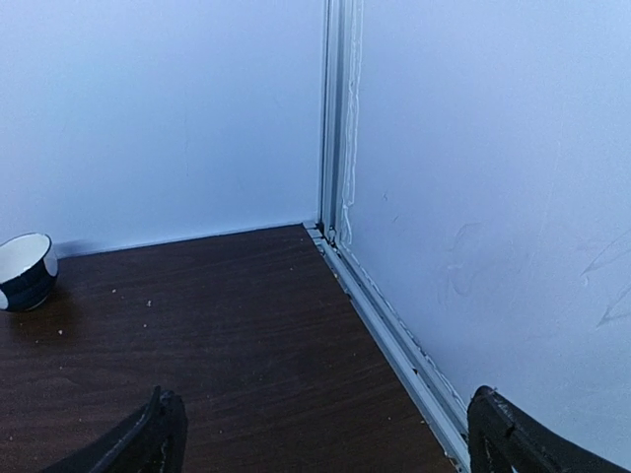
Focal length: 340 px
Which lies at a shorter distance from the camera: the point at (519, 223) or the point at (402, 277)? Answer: the point at (519, 223)
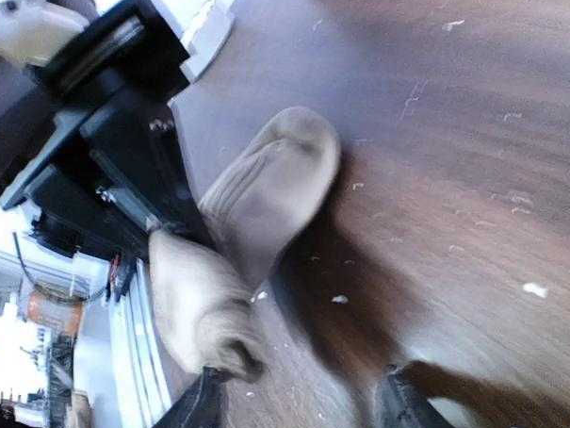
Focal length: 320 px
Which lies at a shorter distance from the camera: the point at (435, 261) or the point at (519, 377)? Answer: the point at (519, 377)
